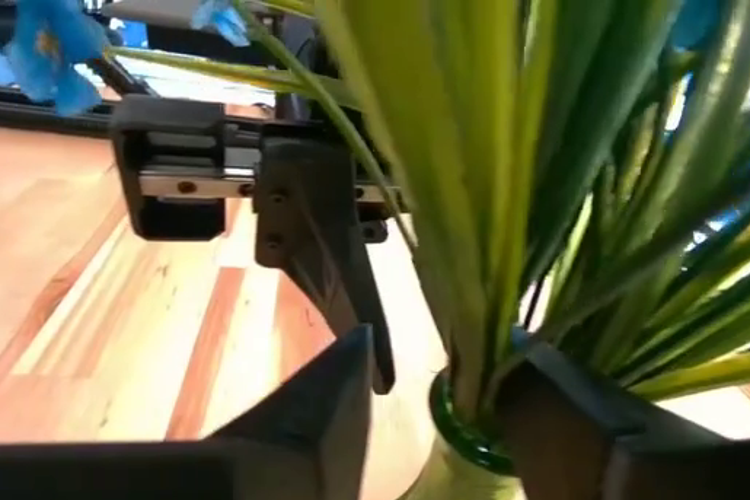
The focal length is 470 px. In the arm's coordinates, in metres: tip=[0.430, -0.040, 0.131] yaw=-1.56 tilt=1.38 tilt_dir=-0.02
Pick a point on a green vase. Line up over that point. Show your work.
Green vase: at (460, 493)
Where the gripper would land: below the picture
Offset right in the picture ≈ 0.011 m
Offset up in the picture ≈ -0.017 m (measured parallel to the ground, though from here the point appears above the landing spot)
Picture right, in the arm's axes = (cos(yaw), sin(yaw)) = (cos(-1.56), sin(-1.56)) = (0.011, -1.000)
Picture up, in the arm's axes = (-sin(yaw), cos(yaw)) = (1.000, 0.011)
Move = offset right · picture right + offset up · picture up = 0.011 · (0.011, -1.000) + (-0.017) · (1.000, 0.011) = (-0.017, -0.011) m
Target = tip + move = (0.430, -0.040) + (-0.017, -0.011) = (0.413, -0.051) m
Distance to move = √((-0.017)² + (-0.011)²) = 0.02025 m
Lined up to begin with (within 0.02 m)? 0.02025 ≥ 0.02, so no
